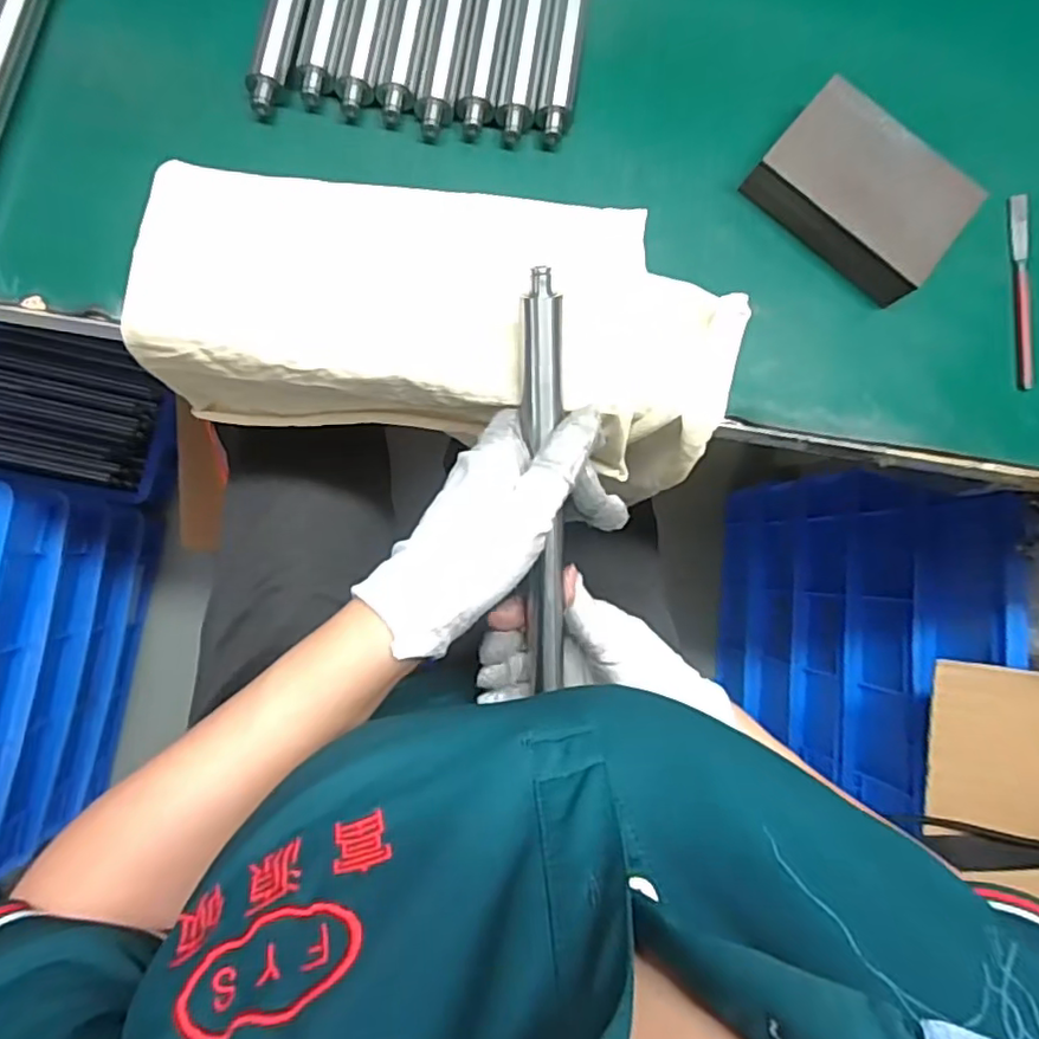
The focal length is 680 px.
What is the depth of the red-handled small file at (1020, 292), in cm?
35.4
